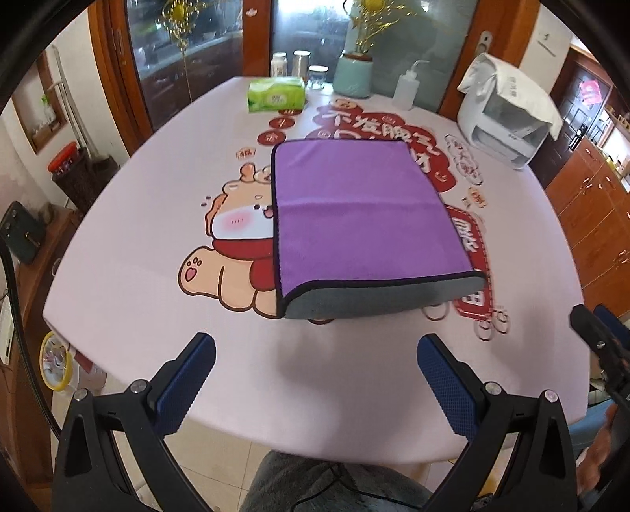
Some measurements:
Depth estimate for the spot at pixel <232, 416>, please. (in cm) About 20.8 cm.
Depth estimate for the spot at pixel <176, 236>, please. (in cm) About 30.2 cm.
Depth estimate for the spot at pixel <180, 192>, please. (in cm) About 34.2 cm.
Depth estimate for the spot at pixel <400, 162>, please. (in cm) About 41.6 cm.
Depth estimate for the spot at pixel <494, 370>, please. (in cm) About 24.8 cm.
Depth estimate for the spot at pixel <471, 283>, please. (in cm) About 28.9 cm.
